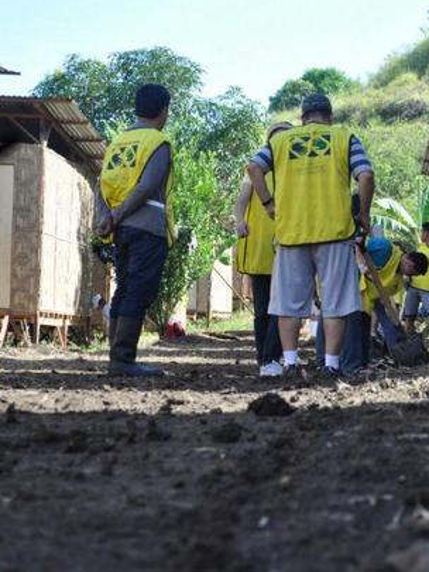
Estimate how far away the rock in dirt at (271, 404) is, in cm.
527.3
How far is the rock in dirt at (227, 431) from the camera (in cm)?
435.2
